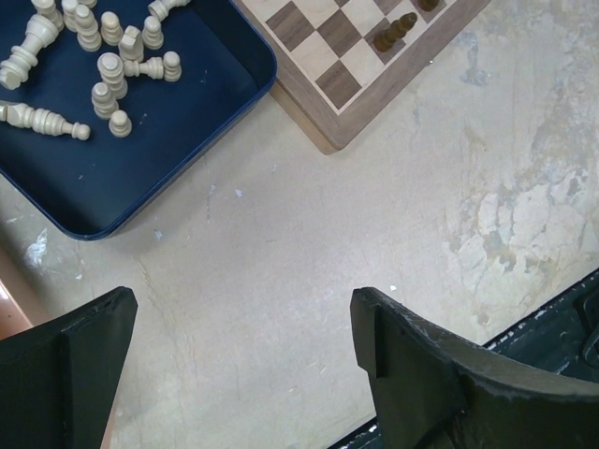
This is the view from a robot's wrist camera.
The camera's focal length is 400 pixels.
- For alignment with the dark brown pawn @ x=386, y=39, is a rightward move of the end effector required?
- Yes
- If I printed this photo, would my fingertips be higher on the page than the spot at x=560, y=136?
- No
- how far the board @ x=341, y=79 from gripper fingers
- Around 0.241 meters
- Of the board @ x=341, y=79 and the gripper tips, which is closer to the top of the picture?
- The board @ x=341, y=79
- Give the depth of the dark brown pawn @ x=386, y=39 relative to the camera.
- Around 0.329 meters
